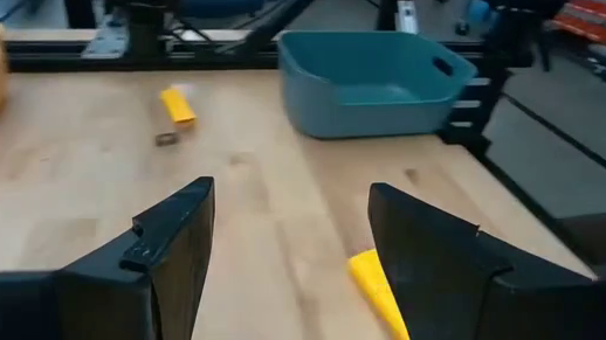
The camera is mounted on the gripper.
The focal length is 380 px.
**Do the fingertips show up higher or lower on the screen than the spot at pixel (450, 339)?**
Higher.

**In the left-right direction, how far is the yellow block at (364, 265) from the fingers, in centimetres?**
5.7cm to the right.

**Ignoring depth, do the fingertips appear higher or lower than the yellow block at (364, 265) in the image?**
Higher.

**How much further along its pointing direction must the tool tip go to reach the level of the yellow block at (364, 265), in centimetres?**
Approx. 12.1cm.

